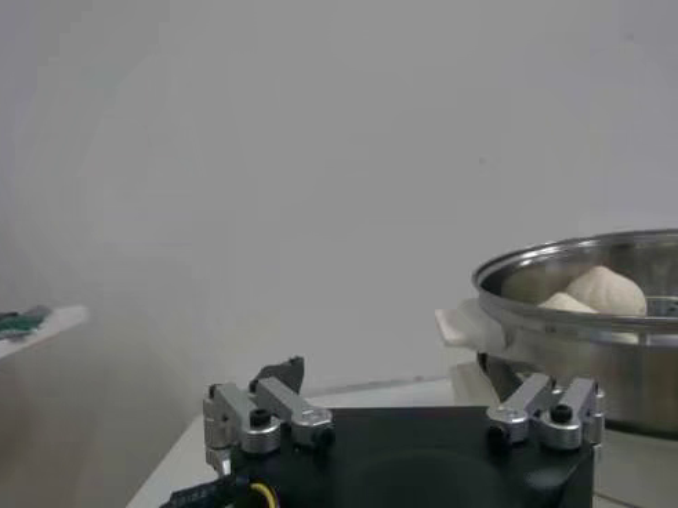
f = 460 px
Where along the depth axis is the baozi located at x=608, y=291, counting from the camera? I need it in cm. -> 40.8cm
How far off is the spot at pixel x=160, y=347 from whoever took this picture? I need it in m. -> 0.742m
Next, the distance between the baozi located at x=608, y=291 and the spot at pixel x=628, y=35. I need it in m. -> 0.415m
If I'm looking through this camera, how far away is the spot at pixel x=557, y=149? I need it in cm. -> 63.1cm
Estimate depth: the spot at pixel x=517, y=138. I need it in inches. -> 24.9in
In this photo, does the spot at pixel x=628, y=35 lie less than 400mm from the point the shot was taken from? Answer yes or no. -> No
